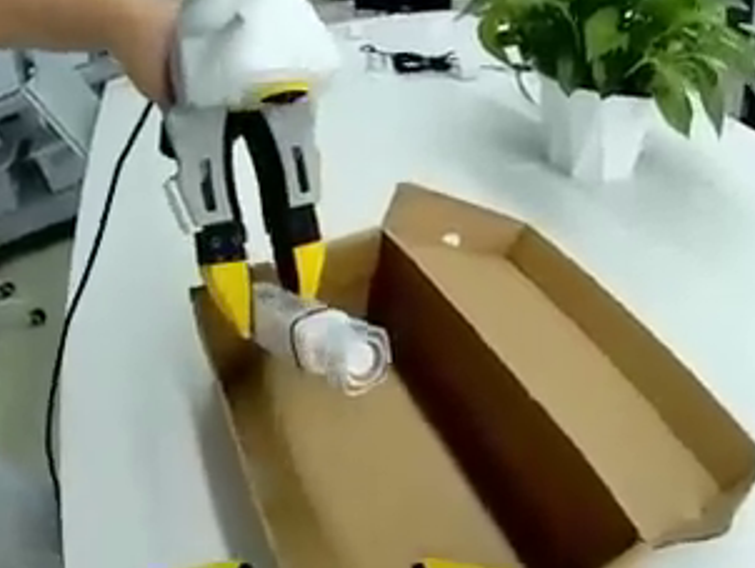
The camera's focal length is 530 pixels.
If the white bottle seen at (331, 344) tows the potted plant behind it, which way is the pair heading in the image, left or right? Left
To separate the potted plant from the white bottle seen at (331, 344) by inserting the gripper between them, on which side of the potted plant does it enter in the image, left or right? Left
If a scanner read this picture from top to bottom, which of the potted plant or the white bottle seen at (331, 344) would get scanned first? The potted plant
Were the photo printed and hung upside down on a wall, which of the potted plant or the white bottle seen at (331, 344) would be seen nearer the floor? The potted plant
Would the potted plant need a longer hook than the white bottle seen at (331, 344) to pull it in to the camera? Yes
